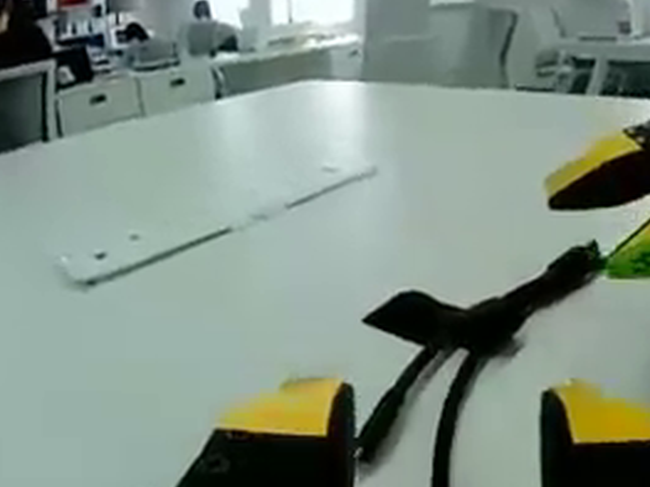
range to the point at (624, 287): 23.5 centimeters
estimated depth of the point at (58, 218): 44.1 centimeters
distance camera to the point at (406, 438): 17.9 centimeters
